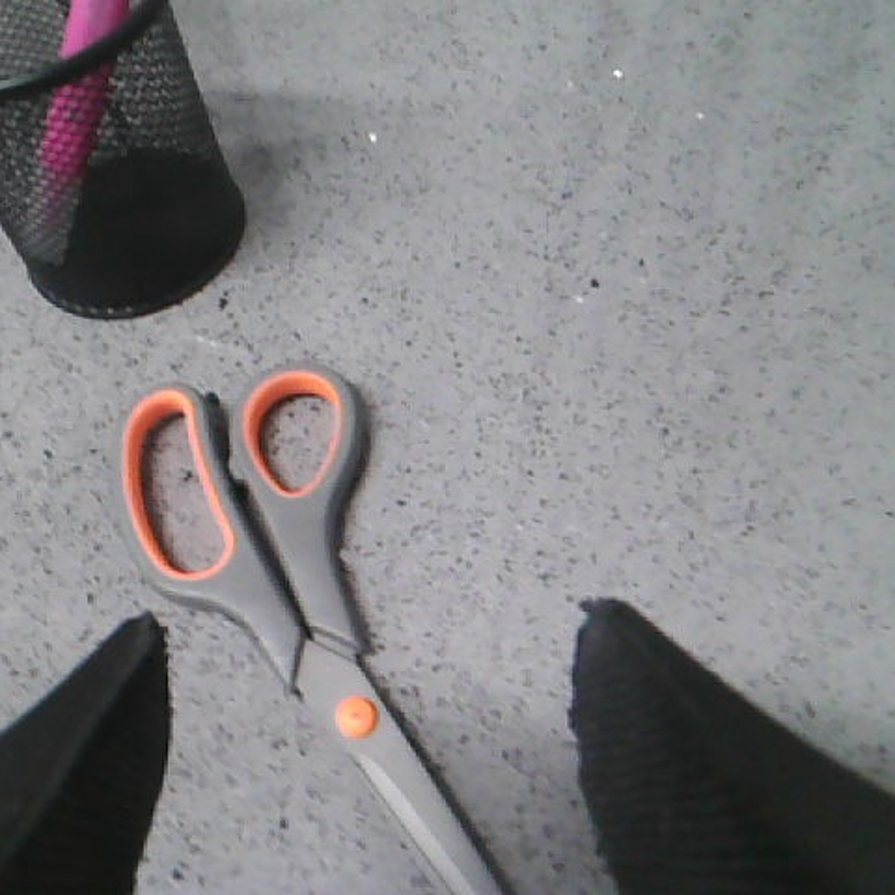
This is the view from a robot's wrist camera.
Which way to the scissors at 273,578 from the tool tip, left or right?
Left.
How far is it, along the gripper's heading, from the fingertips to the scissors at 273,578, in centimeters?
Approx. 11.9 centimeters.
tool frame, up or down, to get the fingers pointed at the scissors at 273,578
Down.
